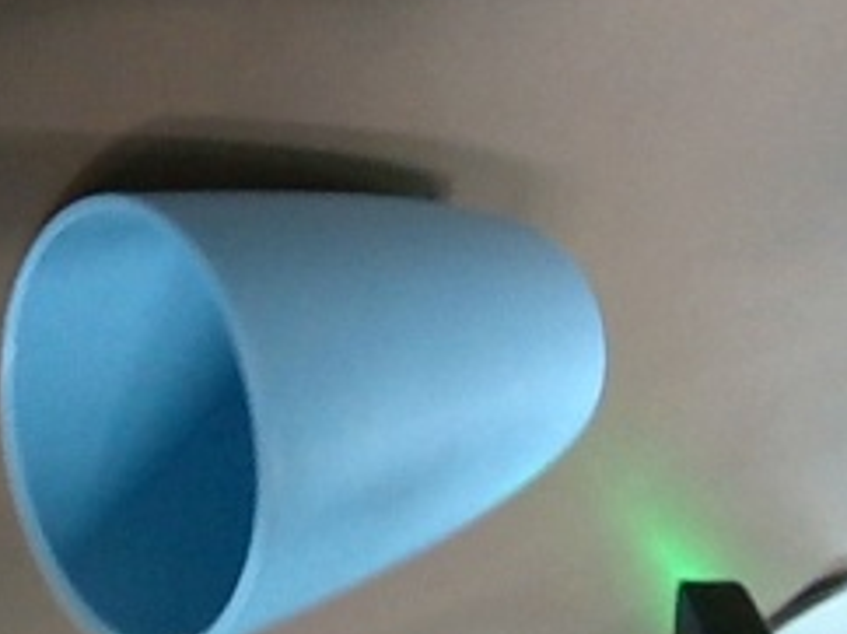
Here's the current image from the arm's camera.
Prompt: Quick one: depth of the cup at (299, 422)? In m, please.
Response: 0.199 m from the camera.

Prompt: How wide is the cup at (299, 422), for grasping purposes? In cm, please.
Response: Somewhere near 10.6 cm.

